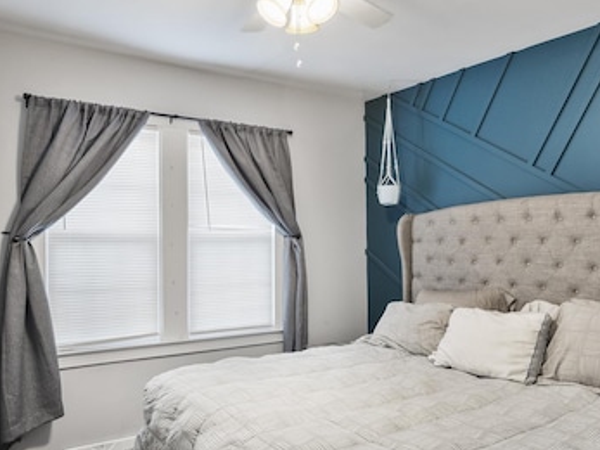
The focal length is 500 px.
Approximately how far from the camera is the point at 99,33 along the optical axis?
301 centimetres

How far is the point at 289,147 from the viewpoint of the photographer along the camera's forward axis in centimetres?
398

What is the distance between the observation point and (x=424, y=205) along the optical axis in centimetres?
389

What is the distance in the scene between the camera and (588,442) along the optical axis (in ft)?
5.39

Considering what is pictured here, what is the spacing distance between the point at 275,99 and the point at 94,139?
143 cm

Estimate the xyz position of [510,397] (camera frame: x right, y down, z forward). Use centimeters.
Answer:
(90, 74, 213)

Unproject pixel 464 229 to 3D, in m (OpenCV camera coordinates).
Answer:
(1.12, 0.04, 3.44)

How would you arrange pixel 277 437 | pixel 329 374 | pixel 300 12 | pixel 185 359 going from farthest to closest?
1. pixel 185 359
2. pixel 329 374
3. pixel 300 12
4. pixel 277 437

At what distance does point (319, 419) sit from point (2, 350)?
6.48 ft

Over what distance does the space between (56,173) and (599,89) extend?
10.4 ft

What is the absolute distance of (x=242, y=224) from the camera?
3.82m

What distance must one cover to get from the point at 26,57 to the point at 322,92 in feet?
7.05

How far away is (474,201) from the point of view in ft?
11.6

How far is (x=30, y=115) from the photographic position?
117 inches

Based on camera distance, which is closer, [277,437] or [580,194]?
[277,437]

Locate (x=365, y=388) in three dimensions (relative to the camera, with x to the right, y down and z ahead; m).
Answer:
(0.30, 0.74, 2.25)

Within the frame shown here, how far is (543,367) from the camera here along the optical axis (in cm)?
241

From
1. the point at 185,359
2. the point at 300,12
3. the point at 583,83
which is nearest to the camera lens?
the point at 300,12

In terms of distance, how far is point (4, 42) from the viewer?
2.97 m

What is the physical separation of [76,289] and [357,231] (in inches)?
88.7

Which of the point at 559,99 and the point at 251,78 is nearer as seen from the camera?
the point at 559,99

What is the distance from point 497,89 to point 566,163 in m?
0.71
